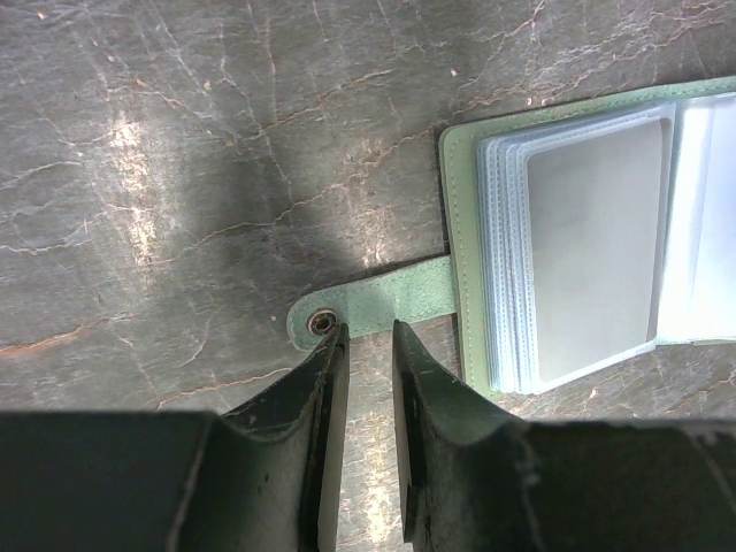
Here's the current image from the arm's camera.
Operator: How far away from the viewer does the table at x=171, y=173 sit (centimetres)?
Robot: 12.0 cm
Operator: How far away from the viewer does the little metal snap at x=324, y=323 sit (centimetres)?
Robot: 14.8 cm
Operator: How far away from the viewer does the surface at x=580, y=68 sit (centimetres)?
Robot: 14.1 cm
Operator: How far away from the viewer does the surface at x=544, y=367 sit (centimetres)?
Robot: 16.7 cm
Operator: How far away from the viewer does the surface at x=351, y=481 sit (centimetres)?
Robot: 17.6 cm
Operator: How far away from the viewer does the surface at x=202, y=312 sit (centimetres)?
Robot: 13.6 cm
